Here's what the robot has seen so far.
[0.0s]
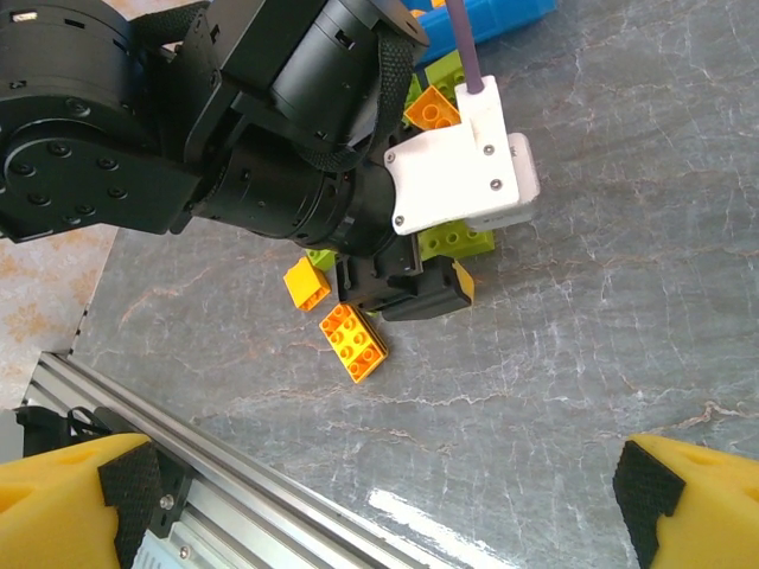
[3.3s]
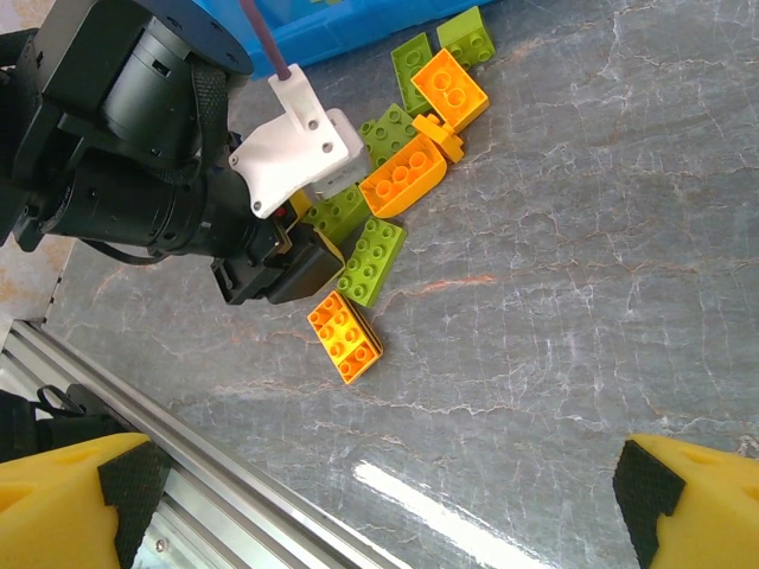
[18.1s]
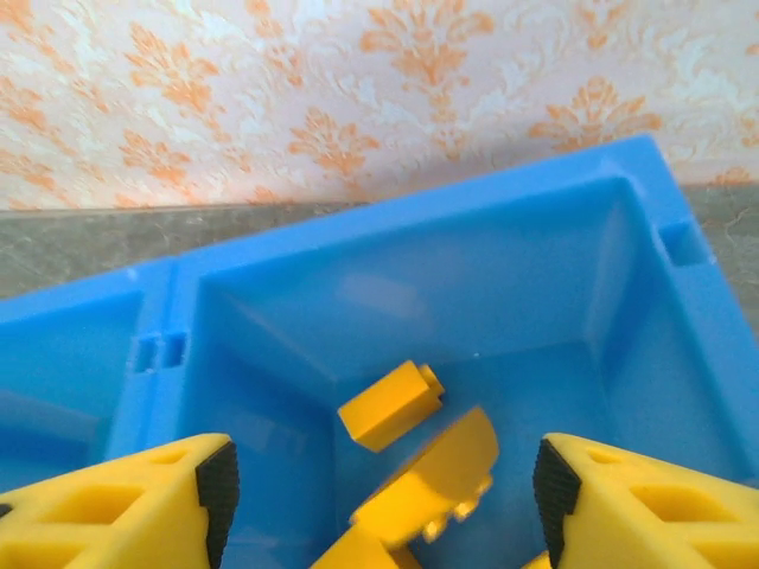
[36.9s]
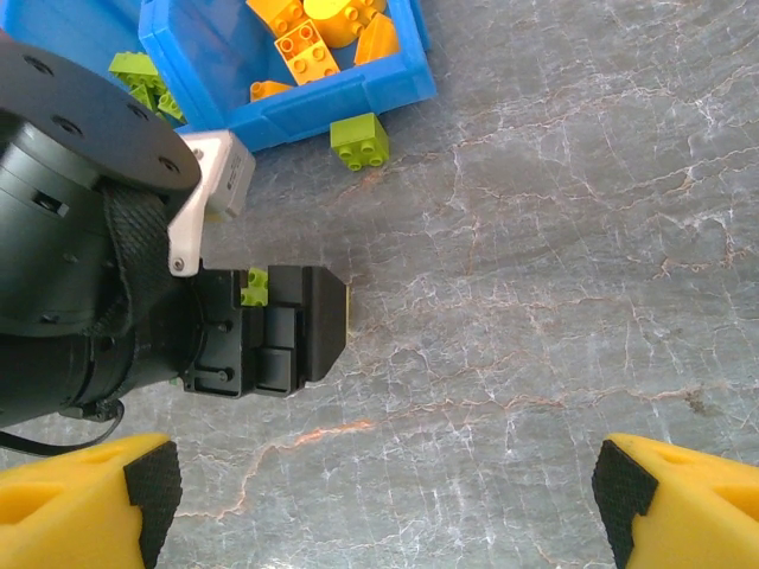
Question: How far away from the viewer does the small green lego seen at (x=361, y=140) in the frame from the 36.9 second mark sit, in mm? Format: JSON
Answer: {"estimate_mm": 307}

